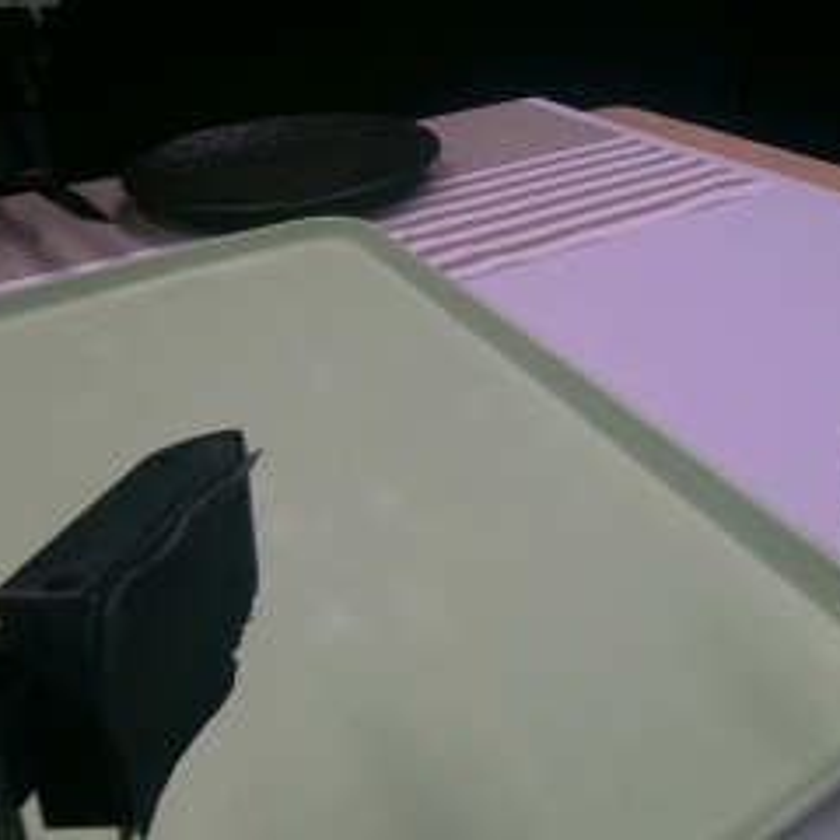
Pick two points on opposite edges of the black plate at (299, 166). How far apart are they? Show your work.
Physical size ≈ 20.8 cm
Edge pixels: (123, 182), (440, 152)
Size in pixels = sqrt((440 - 123)^2 + (182 - 152)^2) = 318 px
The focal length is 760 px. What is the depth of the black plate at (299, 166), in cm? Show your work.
Distance from the camera = focal length * physical size / size in pixels = 760 * 20.8 / 318 = 49.7 cm
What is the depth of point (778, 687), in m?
0.182
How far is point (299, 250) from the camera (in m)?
0.422
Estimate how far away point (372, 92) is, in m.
0.759
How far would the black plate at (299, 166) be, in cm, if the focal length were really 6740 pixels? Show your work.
Distance from the camera = focal length * physical size / size in pixels = 6740 * 20.8 / 318 = 440.9 cm
